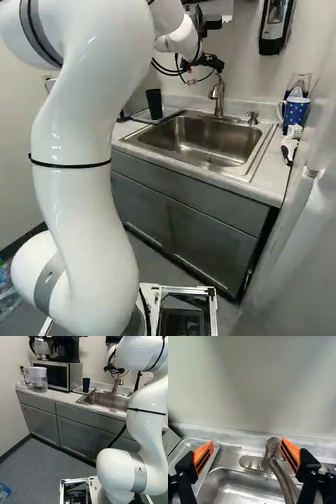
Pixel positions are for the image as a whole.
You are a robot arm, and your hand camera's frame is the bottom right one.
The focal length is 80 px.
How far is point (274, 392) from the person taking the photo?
0.850 ft

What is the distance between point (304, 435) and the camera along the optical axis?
37.0cm

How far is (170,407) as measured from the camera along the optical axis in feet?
1.214

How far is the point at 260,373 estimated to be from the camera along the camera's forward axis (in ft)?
0.755

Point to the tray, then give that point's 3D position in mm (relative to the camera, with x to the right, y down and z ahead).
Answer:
(188, 446), at (-362, 148, 447)

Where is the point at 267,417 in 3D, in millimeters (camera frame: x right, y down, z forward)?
(57, -9, 330)

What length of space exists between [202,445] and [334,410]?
22.80 inches

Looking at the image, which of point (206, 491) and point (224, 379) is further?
point (206, 491)

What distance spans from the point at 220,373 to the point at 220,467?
37.7 centimetres

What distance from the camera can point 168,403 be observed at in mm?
356

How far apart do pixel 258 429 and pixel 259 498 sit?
0.383 m

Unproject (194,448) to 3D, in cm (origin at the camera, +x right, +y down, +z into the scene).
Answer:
(-32.1, 16.0, 43.9)

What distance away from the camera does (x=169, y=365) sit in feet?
0.795

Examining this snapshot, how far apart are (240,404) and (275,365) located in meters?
0.155

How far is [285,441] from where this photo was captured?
0.166 metres

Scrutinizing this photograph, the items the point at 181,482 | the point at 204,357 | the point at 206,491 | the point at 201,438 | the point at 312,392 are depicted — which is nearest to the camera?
the point at 181,482

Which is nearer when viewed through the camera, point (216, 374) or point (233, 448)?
point (216, 374)

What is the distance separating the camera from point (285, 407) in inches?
11.43
